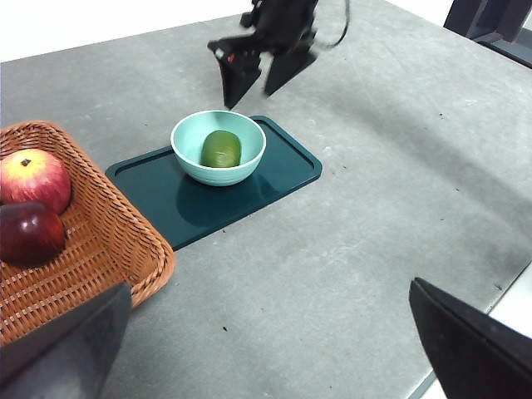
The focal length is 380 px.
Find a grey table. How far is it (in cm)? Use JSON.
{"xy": [349, 250], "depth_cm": 45.3}
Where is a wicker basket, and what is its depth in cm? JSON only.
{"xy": [100, 241], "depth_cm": 41.7}
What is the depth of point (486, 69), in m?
0.821
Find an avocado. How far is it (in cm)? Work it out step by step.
Pixel: (221, 149)
Edge pixels: (202, 148), (241, 148)
Size in pixels = 241 - 202 = 39 px
Physical size: about 5.1 cm
Depth = focal length * physical size / size in pixels = 380 * 5.1 / 39 = 49.7 cm
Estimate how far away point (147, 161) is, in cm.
51.9
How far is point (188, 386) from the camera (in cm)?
33.6
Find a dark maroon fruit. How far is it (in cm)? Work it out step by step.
Pixel: (29, 233)
Edge pixels: (32, 201), (32, 267)
Size in pixels = 267 - 201 = 66 px
Physical size: about 6.5 cm
Depth = focal length * physical size / size in pixels = 380 * 6.5 / 66 = 37.4 cm
